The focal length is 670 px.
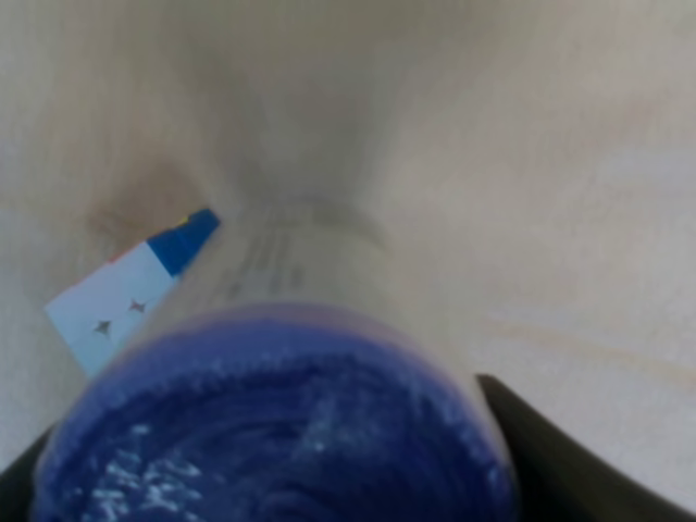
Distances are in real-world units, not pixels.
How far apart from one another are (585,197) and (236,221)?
0.149 metres

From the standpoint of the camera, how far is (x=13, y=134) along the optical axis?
1.086 feet

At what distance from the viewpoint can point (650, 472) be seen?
10.64 inches

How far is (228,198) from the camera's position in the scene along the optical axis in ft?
0.994

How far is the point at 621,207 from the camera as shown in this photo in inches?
9.82

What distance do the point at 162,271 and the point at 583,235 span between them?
6.38 inches

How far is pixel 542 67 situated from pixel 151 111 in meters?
0.171

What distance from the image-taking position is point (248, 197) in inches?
11.79

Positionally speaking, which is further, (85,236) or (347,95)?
(85,236)

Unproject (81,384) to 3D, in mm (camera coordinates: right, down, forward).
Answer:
(-146, 58, 360)

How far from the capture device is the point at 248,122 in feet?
0.953

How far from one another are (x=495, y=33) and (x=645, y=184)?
3.07 inches

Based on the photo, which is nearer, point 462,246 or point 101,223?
point 462,246

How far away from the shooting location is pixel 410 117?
0.267 metres

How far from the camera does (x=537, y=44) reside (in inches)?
9.64

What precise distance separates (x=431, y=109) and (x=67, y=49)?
0.566 ft

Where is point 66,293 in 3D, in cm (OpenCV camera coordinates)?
(-11.6, 0.7, 27.2)

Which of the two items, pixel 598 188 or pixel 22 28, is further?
pixel 22 28

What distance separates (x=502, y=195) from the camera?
262 millimetres

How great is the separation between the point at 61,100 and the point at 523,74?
21.2cm

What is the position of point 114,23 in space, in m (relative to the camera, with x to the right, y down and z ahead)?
(-0.106, -0.112, 0.299)
